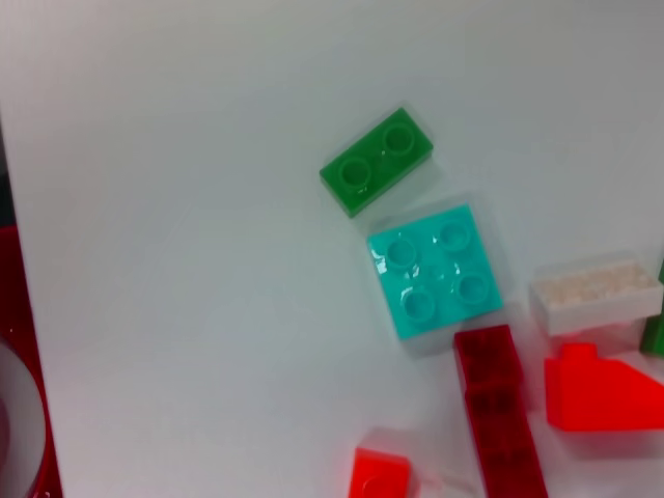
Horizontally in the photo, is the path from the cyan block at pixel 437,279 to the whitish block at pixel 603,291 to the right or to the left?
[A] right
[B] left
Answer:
[A] right
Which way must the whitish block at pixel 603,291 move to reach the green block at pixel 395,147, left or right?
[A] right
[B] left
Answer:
[B] left
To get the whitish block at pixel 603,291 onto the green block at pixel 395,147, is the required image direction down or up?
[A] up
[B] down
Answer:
[A] up
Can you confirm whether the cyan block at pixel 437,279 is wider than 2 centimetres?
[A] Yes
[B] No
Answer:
[A] Yes
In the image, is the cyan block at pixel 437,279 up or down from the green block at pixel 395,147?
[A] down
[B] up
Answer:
[A] down
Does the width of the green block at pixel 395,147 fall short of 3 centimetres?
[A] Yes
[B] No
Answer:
[A] Yes
